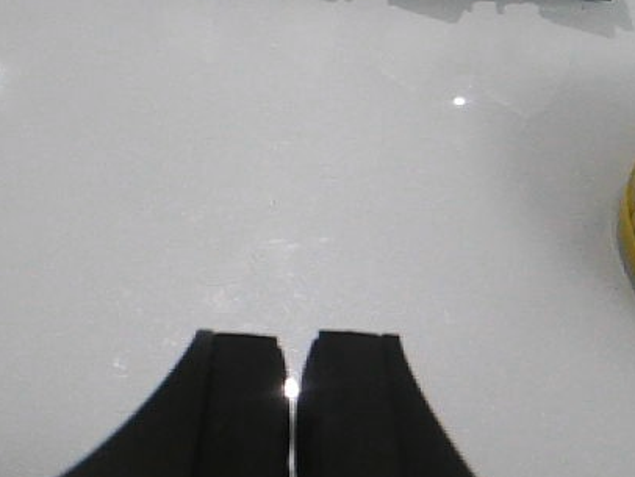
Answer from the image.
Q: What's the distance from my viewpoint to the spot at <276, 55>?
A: About 0.56m
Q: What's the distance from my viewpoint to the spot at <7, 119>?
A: About 0.50m
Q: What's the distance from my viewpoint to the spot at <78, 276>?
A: About 0.41m
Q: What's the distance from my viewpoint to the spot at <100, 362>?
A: About 0.38m
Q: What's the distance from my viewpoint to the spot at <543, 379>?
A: About 0.38m
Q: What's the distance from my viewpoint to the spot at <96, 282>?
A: About 0.41m
